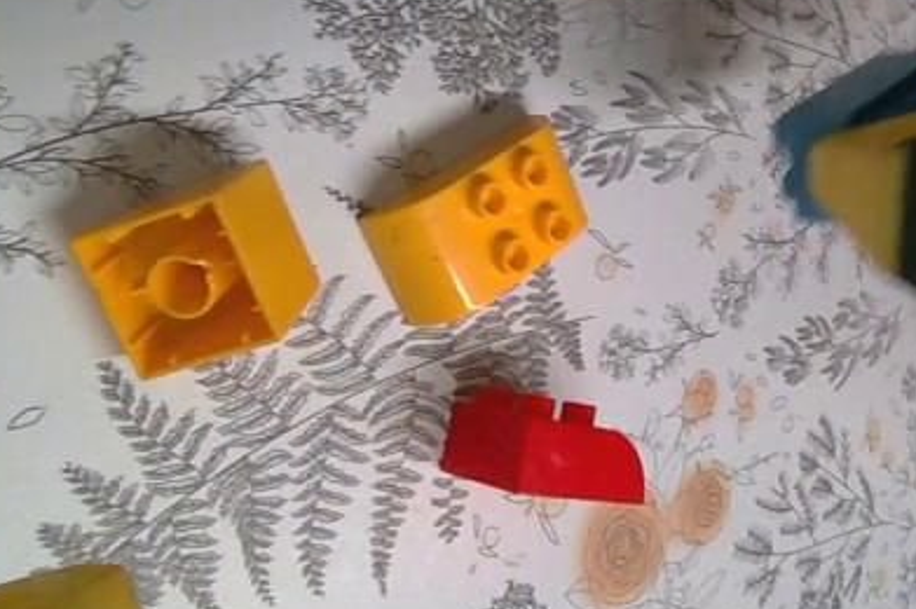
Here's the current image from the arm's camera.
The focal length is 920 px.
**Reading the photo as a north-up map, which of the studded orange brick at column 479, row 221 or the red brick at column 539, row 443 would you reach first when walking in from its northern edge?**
The studded orange brick.

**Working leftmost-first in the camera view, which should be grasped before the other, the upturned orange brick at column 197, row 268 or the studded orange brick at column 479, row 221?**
The upturned orange brick.

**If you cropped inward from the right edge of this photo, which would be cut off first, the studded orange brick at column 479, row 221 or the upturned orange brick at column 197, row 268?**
The studded orange brick.

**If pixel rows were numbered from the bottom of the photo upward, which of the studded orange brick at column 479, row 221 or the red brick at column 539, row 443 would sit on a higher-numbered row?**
The studded orange brick.

